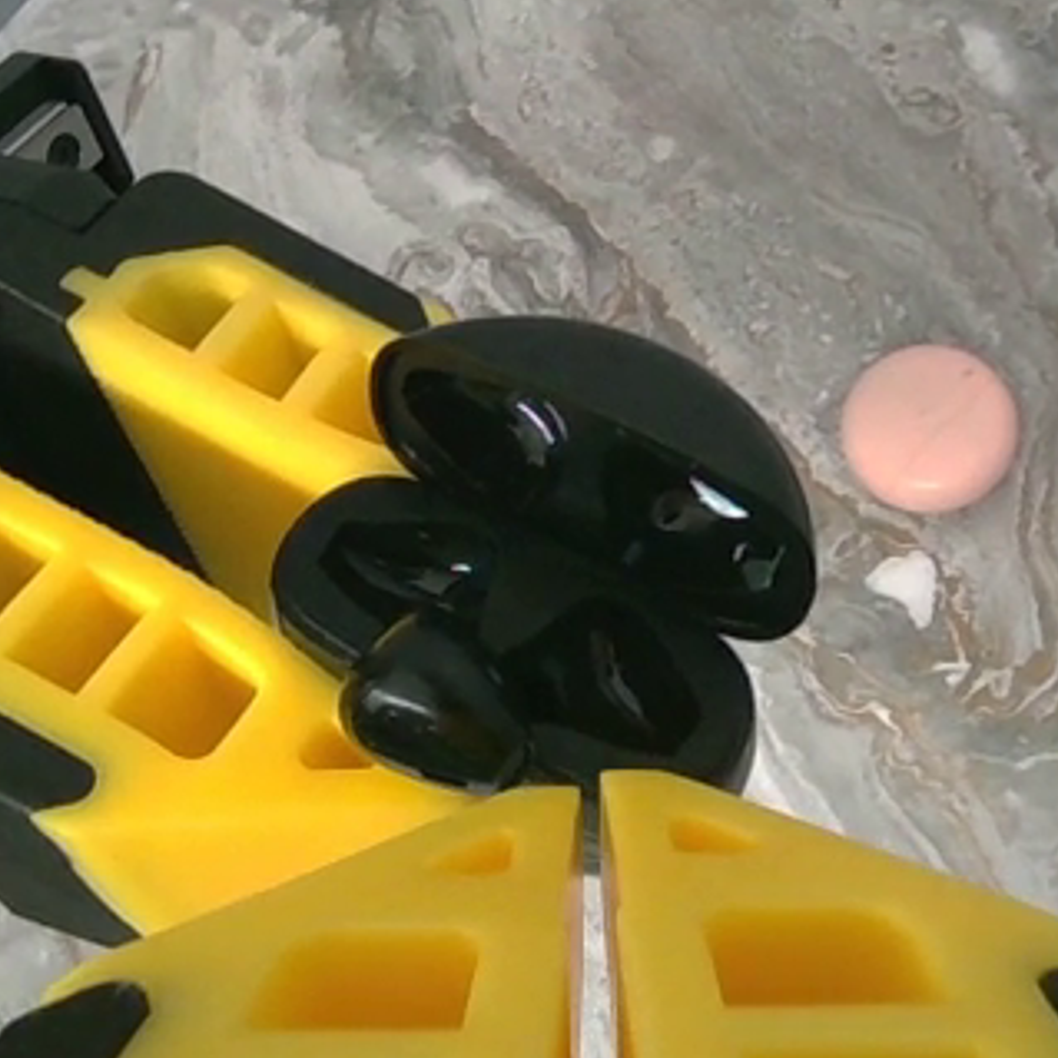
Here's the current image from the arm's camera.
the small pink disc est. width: 5 centimetres
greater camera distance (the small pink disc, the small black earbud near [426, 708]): The small pink disc
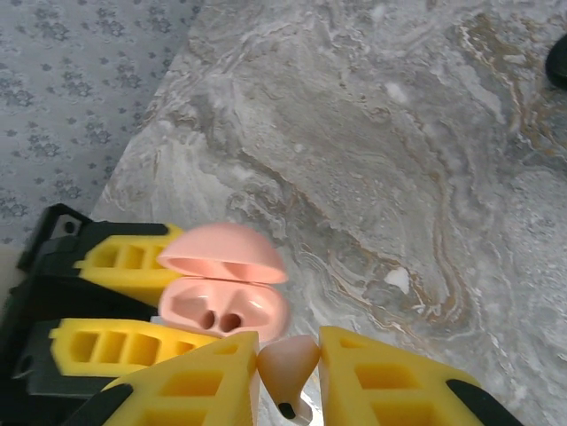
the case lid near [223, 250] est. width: 2 centimetres
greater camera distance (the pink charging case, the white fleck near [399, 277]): The white fleck
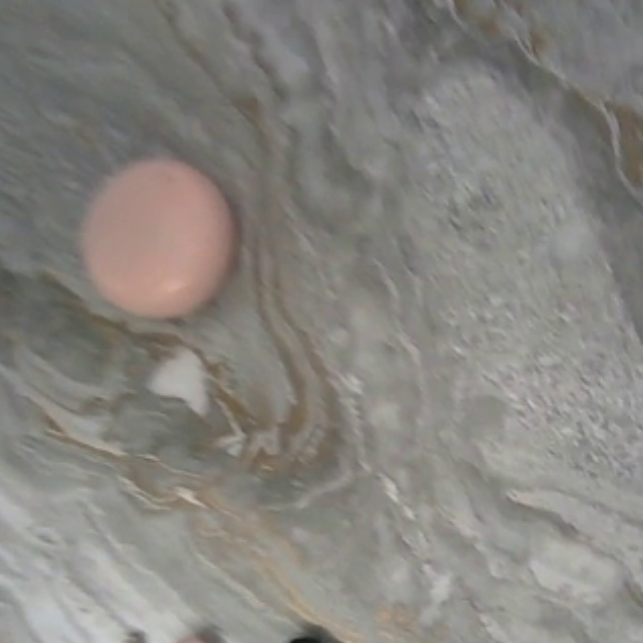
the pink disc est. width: 5 centimetres
